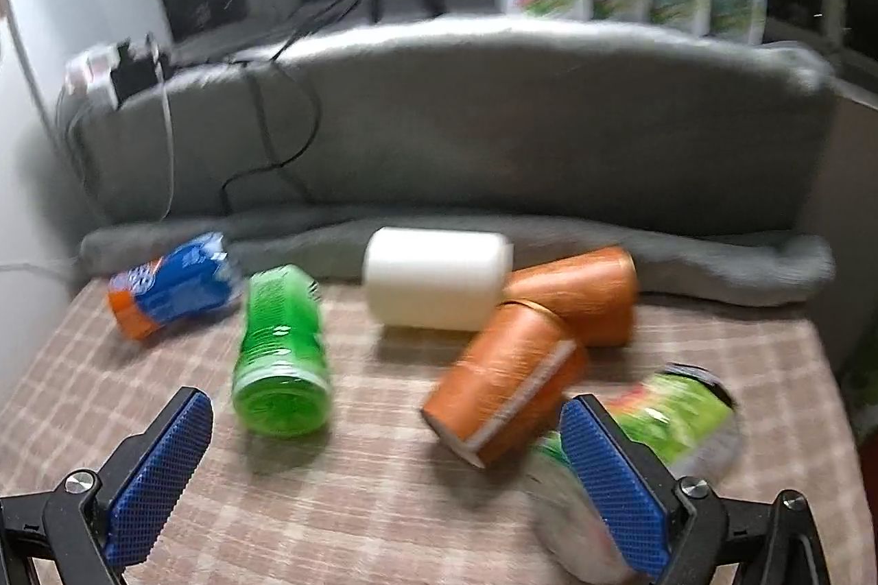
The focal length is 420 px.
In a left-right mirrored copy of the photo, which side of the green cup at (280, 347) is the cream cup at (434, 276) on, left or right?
left
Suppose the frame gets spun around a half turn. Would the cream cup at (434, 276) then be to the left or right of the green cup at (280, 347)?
left
